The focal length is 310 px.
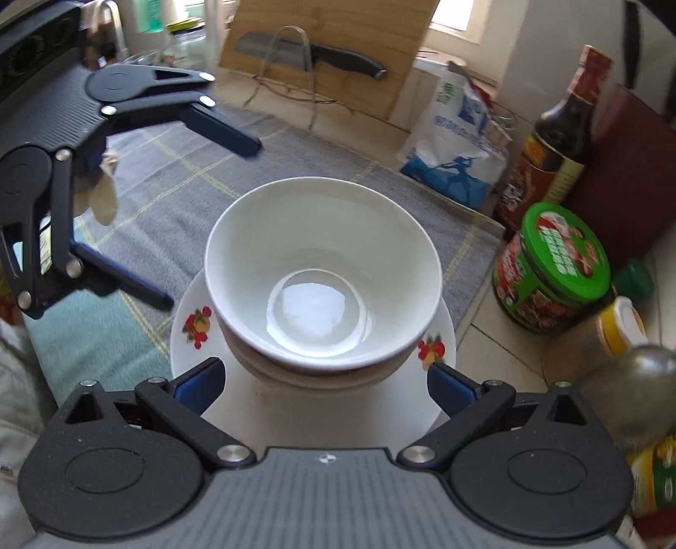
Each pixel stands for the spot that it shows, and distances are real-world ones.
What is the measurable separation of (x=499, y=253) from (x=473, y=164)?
103 millimetres

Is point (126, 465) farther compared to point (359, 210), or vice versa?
point (359, 210)

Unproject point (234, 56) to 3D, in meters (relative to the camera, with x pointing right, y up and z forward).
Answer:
(-0.160, 0.408, 0.425)

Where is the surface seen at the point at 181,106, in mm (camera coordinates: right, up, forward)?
(-103, 130, 180)

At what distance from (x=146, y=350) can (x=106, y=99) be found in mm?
189

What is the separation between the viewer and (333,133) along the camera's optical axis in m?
0.41

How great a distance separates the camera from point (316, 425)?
185 mm

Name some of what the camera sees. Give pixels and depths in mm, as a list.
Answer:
- fruit-printed plate (194,321): 201 mm
- knife (321,55): 336 mm
- top bowl (323,275): 148 mm

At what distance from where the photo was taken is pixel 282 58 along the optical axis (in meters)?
0.38

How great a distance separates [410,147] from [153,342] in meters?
0.38

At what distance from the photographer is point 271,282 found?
14.1 cm

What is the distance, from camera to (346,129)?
425 millimetres

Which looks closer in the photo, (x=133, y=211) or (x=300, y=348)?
(x=300, y=348)

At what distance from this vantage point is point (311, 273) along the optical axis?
0.483 feet

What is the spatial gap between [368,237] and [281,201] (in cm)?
4.3

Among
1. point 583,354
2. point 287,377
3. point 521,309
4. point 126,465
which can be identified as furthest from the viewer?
point 521,309

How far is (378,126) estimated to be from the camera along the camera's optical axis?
443 mm

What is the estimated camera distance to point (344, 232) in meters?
0.15
